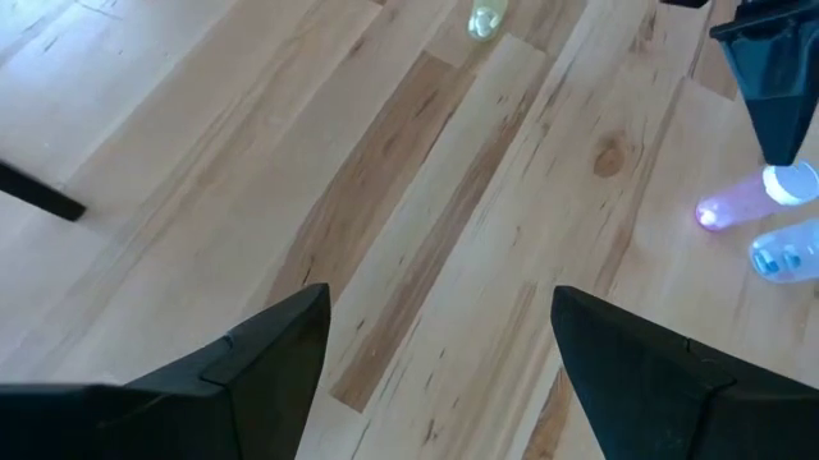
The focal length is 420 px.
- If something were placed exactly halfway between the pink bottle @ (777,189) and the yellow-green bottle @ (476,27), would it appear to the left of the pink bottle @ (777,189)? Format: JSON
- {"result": "yes"}
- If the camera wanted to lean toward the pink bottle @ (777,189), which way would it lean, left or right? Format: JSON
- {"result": "right"}
